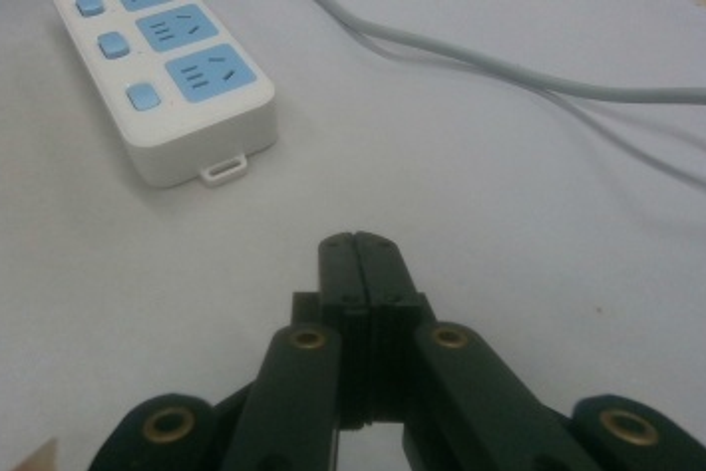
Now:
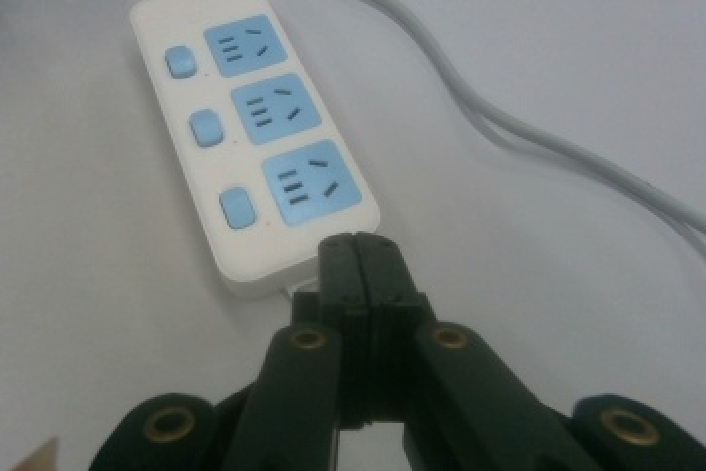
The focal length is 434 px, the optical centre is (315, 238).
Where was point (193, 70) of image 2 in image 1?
[101, 9]
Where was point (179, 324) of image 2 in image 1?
[98, 215]
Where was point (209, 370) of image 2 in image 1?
[128, 248]
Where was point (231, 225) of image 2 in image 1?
[138, 108]
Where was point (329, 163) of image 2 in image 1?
[226, 59]
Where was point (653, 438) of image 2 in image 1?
on the gripper
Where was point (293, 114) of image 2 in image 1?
[192, 30]
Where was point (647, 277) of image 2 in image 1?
[531, 134]
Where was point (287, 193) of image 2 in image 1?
[189, 81]
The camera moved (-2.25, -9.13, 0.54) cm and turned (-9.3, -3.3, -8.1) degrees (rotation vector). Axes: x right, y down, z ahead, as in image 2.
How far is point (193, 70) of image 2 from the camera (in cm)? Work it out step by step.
Same point in image 1: (101, 9)
Lens distortion: small
Corrected for the turn = (101, 9) rotated by (9.3, 3.3, 8.1) degrees = (151, -113)
Disparity in y = -113 - 70 = -183 px
Pixels from centre = -113 - 238 = -351 px
Depth = (focal length * move down - pixels from centre * move ahead) / disparity = (434 * (-9.13) - (-351) * 0.54) / (-183) = (-3962.42 - (-189.54)) / (-183) = -3772.88 / (-183) = 20.6 cm
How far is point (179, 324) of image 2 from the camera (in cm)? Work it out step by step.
Same point in image 1: (98, 215)
Lens distortion: small
Corrected for the turn = (98, 215) rotated by (9.3, 3.3, 8.1) degrees = (133, 116)
Disparity in y = 116 - 324 = -208 px
Pixels from centre = 116 - 238 = -122 px
Depth = (focal length * move down - pixels from centre * move ahead) / disparity = (434 * (-9.13) - (-122) * 0.54) / (-208) = (-3962.42 - (-65.88)) / (-208) = -3896.54 / (-208) = 18.7 cm
